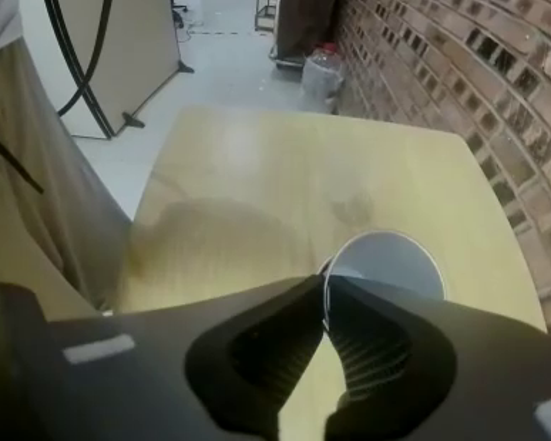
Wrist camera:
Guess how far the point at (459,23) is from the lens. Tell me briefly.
25.5 cm from the camera.

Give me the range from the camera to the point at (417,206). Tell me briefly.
Its depth is about 28.3 cm.

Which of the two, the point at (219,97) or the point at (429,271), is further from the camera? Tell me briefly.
My answer is the point at (219,97).

